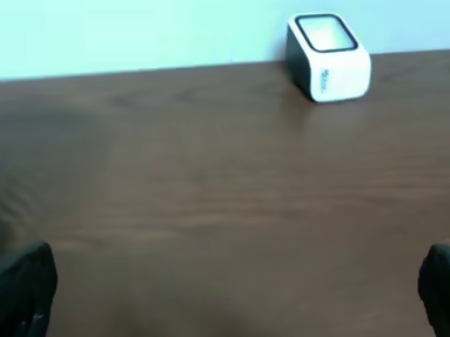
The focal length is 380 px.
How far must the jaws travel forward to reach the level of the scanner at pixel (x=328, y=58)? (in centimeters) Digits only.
40.1
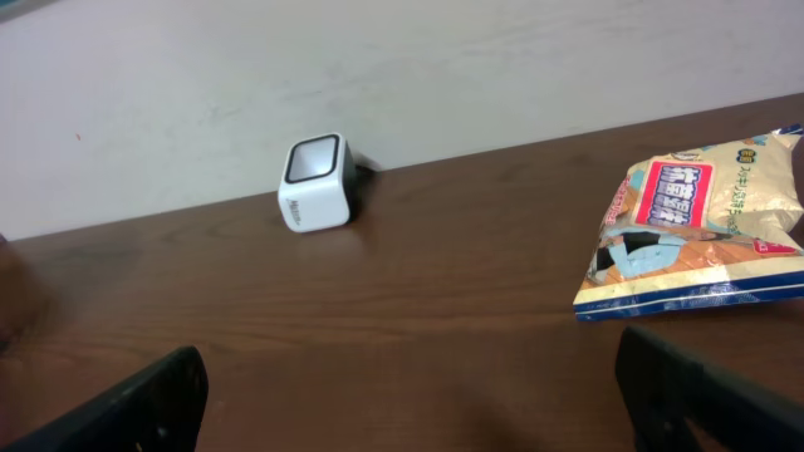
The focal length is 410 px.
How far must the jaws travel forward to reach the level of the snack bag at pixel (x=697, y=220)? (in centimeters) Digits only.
21.1
